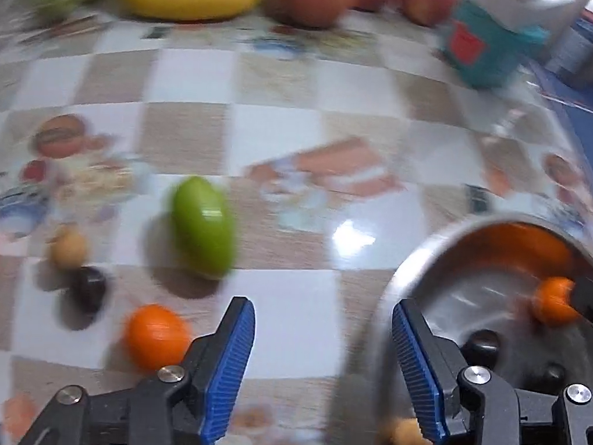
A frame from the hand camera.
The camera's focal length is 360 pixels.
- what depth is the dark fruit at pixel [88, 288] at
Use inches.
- 6.1 in
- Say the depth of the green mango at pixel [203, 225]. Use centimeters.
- 17.2 cm
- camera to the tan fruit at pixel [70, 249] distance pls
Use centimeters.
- 16.0 cm
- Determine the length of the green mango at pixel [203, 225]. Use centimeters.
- 5.5 cm
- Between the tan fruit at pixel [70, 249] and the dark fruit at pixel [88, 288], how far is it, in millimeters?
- 26 mm
